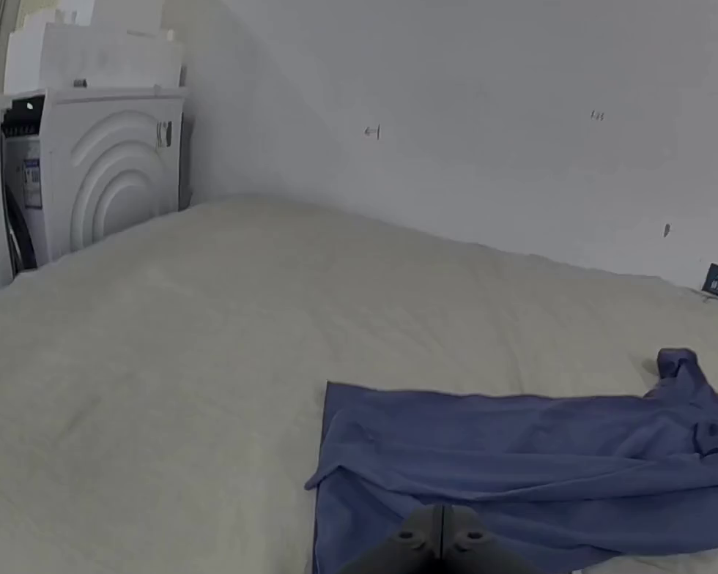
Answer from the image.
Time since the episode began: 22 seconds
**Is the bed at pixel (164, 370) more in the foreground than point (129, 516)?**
no

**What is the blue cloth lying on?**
It is lying on a pale, beige-looking sheet.

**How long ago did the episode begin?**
The episode began 22 seconds ago.

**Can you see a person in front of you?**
No, nobody is in view.

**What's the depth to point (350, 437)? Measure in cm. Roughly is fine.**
38 cm

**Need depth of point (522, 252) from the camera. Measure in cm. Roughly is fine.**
122 cm

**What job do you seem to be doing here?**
Probably folding the blue garment.

